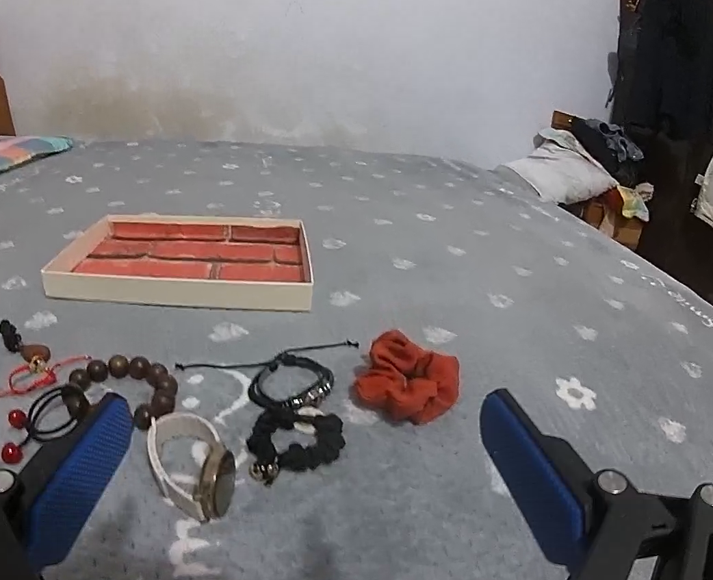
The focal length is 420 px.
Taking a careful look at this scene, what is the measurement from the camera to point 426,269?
62.2cm

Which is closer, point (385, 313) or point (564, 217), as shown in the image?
point (385, 313)

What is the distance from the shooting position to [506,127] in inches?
69.92

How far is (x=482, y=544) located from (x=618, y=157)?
73.93 inches

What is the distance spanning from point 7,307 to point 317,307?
14.80 inches

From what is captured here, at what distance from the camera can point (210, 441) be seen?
0.265m

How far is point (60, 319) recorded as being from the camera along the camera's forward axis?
374 mm

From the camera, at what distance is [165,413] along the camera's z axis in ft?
0.917

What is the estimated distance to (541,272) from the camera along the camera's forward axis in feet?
2.248

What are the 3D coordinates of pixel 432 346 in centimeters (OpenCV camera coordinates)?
(7.9, 5.9, 43.0)

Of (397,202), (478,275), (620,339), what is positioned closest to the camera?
(620,339)

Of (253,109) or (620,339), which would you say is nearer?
(620,339)

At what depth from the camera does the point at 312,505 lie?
0.239m

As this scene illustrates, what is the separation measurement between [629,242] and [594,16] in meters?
1.155

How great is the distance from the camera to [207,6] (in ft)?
4.346

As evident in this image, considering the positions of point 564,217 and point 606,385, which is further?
point 564,217

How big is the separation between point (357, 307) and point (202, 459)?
27.4 centimetres

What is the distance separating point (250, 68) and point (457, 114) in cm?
90.6

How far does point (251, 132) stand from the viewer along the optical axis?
1604 mm

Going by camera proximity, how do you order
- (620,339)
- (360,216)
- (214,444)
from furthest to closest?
(360,216) > (620,339) > (214,444)

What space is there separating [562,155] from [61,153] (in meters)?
2.035

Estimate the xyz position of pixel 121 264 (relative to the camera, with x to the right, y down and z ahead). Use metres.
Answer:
(-0.321, -0.033, 0.514)

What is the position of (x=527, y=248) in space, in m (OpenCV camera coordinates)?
(0.343, -0.078, 0.793)
